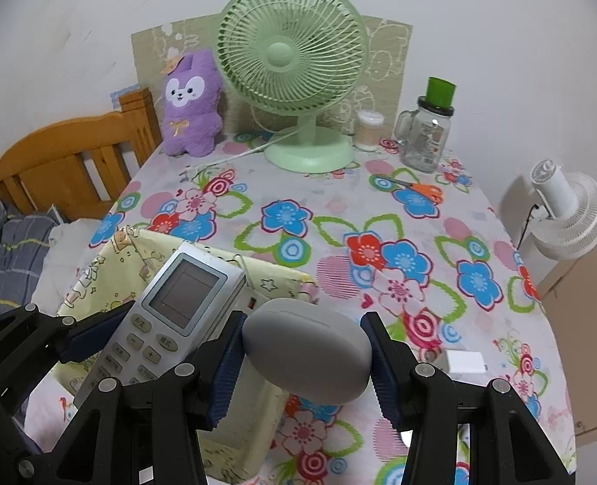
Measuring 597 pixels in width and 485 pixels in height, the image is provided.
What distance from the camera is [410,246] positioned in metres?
0.34

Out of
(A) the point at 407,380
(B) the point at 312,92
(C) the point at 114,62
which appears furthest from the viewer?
(C) the point at 114,62

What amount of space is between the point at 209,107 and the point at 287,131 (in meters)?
0.16

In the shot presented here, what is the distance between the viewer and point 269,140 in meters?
0.51

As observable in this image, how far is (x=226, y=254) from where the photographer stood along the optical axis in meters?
0.20

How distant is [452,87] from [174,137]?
0.52m

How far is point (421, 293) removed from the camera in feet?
0.95

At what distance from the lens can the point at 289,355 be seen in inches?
3.57

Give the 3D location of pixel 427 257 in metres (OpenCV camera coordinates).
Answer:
(0.172, 0.019, 0.329)

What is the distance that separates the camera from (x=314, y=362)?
87 mm

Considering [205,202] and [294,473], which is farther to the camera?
[205,202]

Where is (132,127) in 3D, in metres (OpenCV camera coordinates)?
(-0.384, -0.269, 0.494)

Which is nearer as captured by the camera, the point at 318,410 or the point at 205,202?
the point at 318,410

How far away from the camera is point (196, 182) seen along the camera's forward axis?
1.429 ft

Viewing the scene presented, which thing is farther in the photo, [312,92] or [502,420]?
[312,92]

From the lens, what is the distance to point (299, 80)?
0.995ft

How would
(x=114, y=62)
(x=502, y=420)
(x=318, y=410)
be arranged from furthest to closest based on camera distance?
(x=114, y=62), (x=318, y=410), (x=502, y=420)

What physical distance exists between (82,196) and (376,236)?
2.838ft

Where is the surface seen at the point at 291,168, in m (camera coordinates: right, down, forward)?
(-0.012, -0.129, 0.453)

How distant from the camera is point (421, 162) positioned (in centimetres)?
45.8

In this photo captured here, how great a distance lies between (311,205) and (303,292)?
22.8 cm

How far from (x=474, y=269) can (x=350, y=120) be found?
408 mm

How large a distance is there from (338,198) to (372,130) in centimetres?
19.4
